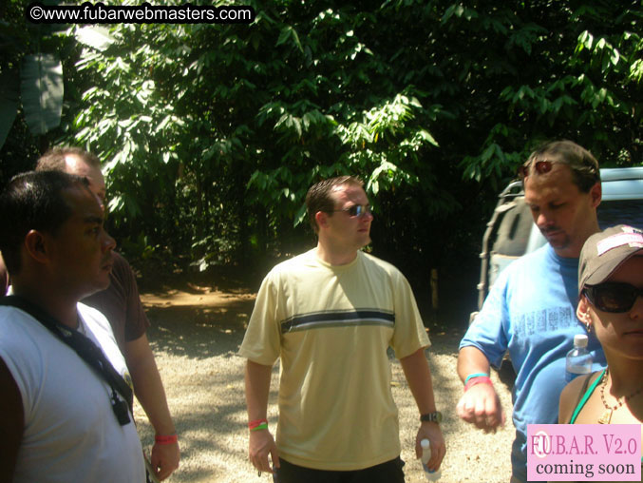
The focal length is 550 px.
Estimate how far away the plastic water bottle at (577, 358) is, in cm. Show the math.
Edge pixels: (579, 334), (579, 376)
Real size ≈ 14.0 cm
Size in pixels = 376 − 334 = 42 px
Distance = focal length × real size / size in pixels = 550 × 14.0 / 42 = 183.3 cm
